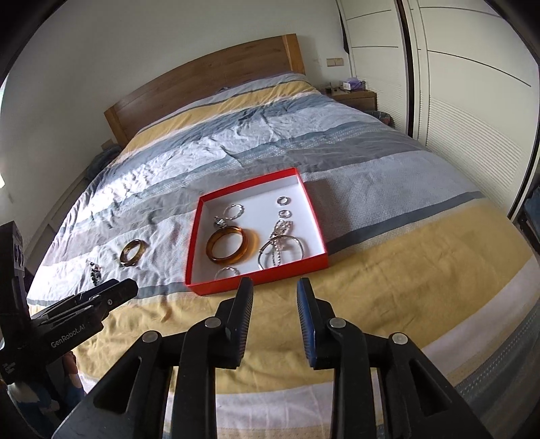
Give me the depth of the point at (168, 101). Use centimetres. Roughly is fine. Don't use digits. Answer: One hundred thirty-eight centimetres.
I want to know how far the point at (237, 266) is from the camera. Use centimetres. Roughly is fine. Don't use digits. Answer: Thirty-two centimetres.
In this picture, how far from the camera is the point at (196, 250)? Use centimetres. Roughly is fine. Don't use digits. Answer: Thirty-three centimetres.
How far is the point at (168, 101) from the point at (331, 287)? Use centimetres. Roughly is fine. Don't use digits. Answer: One hundred ninety-one centimetres.
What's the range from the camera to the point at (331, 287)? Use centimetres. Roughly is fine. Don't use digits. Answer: Twenty-six centimetres.
